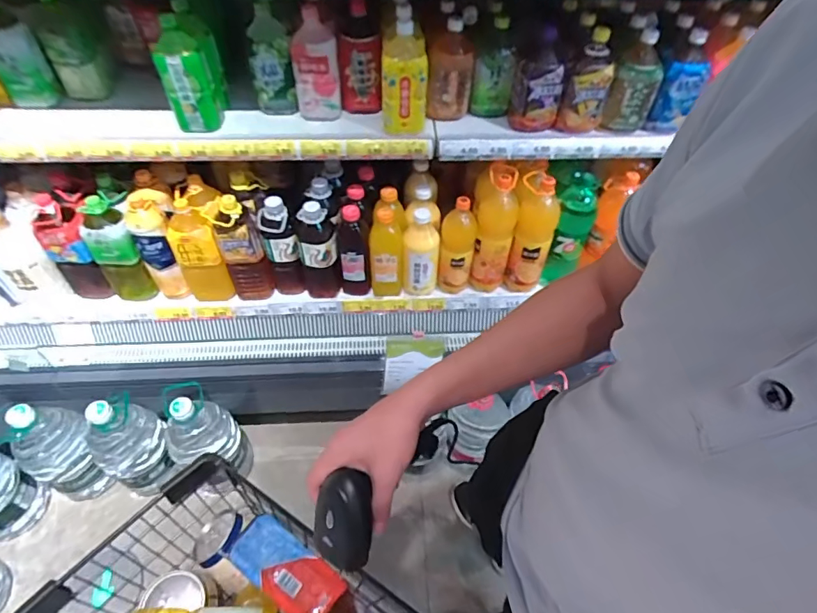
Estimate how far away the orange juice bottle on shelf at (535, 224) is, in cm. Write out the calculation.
Opposite edges: (544, 171), (523, 291)
True size: about 31.7 cm
Size in pixels = sqrt((544 - 523)^2 + (291 - 171)^2) = 122 px
Focal length: about 480 px
Depth = focal length * true size / size in pixels = 480 * 31.7 / 122 = 124.7 cm
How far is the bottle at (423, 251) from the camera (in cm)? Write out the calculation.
Opposite edges: (422, 206), (420, 295)
True size: about 23.6 cm
Size in pixels = sqrt((422 - 420)^2 + (295 - 206)^2) = 89 px
Depth = focal length * true size / size in pixels = 480 * 23.6 / 89 = 127.3 cm
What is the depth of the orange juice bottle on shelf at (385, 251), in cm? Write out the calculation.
Opposite edges: (385, 205), (385, 296)
True size: about 25.1 cm
Size in pixels = 296 - 205 = 91 px
Depth = focal length * true size / size in pixels = 480 * 25.1 / 91 = 132.4 cm
